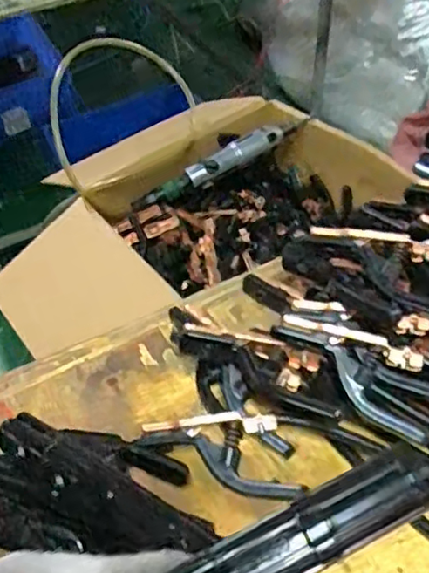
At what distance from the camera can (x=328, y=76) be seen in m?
1.835

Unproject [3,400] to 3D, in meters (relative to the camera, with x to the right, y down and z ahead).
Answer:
(-0.169, 0.091, 0.490)

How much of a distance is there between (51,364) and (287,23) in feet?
5.506

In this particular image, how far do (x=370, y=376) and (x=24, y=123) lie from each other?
220.4cm

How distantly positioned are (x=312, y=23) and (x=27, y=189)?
107.5cm

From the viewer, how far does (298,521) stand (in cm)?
28.6

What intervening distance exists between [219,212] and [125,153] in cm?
24.4

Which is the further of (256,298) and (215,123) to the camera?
(215,123)

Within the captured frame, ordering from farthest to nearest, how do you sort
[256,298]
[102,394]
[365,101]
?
[365,101]
[256,298]
[102,394]

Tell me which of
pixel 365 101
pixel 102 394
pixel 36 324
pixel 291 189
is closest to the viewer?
pixel 102 394

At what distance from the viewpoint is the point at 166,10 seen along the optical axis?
2.217m

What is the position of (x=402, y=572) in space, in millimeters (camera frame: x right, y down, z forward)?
(115, 176, 404)

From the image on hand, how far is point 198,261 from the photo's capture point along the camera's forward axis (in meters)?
0.864

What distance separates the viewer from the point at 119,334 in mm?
530

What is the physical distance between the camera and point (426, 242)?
0.460m

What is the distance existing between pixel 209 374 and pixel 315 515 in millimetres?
210

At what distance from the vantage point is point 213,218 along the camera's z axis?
89.1 centimetres

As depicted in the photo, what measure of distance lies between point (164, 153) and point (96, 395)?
0.461 meters

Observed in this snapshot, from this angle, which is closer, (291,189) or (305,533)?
(305,533)

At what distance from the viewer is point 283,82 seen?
6.570ft

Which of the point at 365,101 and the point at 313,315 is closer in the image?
the point at 313,315

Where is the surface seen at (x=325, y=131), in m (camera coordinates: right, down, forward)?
(0.161, -0.226, 0.901)

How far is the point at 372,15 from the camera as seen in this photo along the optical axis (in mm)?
1735
